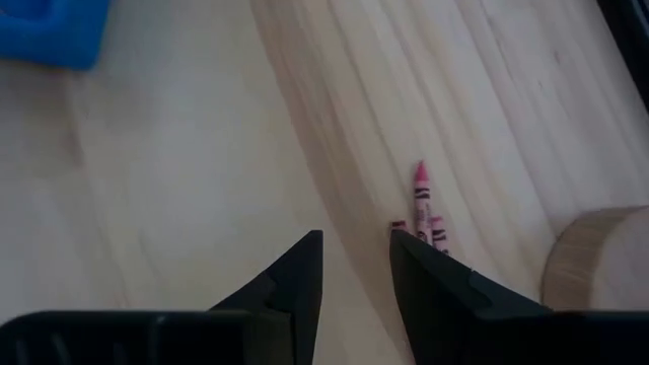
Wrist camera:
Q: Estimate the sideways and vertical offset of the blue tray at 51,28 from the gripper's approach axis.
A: left 11.4 cm, up 6.7 cm
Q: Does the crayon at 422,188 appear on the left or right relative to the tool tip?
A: right
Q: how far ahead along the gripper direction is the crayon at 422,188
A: approximately 9.4 cm
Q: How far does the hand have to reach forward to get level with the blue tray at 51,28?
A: approximately 3.8 cm
